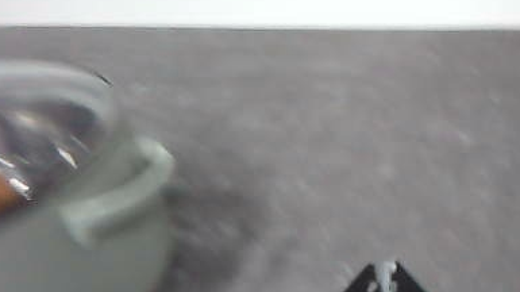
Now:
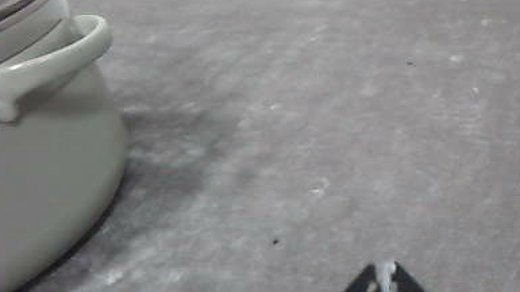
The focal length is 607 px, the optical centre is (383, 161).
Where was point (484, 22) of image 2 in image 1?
[493, 97]
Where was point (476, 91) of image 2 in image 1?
[485, 173]
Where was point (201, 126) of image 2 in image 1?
[235, 203]
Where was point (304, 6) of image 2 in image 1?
[325, 70]
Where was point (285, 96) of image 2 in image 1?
[310, 173]
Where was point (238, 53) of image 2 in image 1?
[265, 122]
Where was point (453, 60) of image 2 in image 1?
[464, 139]
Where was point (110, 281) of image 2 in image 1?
out of view
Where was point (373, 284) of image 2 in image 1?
on the gripper
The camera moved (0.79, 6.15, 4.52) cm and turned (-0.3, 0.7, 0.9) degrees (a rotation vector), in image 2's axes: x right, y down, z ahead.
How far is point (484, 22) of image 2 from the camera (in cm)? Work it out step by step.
Same point in image 1: (493, 97)
Lens distortion: small
Without the rotation = (493, 97) rotated by (0.3, -0.7, -0.9) degrees = (484, 92)
Disparity in y = 92 - 22 = 70 px
Pixels from centre = 92 - 161 = -69 px
Depth = (focal length * move down - pixels from centre * move ahead) / disparity = (607 * 6.15 - (-69) * 4.52) / 70 = (3733.05 - (-311.88)) / 70 = 4044.93 / 70 = 57.8 cm
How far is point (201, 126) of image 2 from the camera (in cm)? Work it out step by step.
Same point in image 1: (235, 203)
Lens distortion: small
Without the rotation = (235, 203) rotated by (0.3, -0.7, -0.9) degrees = (228, 202)
Disparity in y = 202 - 126 = 76 px
Pixels from centre = 202 - 161 = 41 px
Depth = (focal length * move down - pixels from centre * move ahead) / disparity = (607 * 6.15 - 41 * 4.52) / 76 = (3733.05 - 185.32) / 76 = 3547.73 / 76 = 46.7 cm
